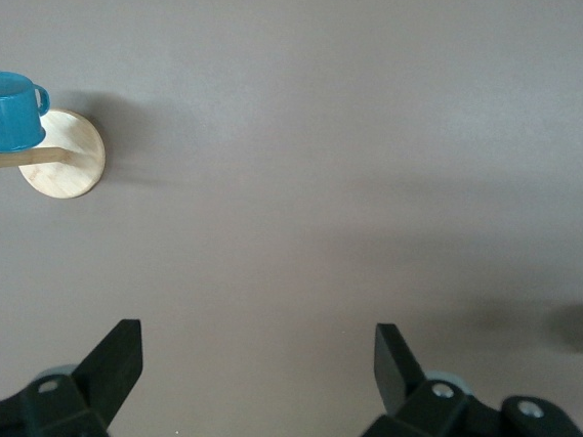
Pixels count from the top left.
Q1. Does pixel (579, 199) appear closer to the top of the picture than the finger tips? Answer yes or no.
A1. Yes

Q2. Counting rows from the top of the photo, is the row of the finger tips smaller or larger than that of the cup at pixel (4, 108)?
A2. Larger

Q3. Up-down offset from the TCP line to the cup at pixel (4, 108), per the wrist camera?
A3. Up by 5.2 inches

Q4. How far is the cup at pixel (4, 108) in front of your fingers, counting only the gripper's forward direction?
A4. 10.8 inches

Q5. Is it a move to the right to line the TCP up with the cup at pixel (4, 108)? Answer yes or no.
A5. No

